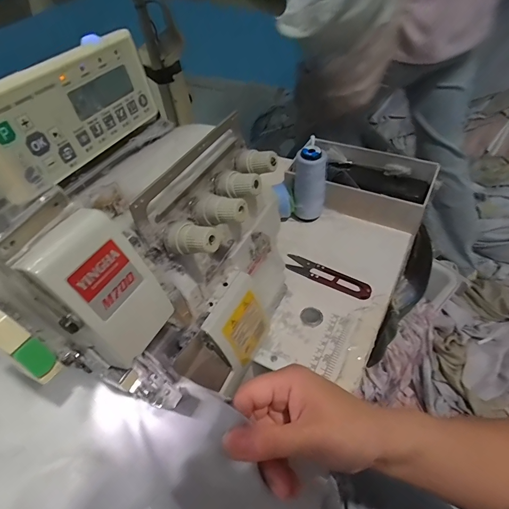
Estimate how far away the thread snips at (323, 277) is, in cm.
44.9
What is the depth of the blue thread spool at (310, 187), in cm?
49.1
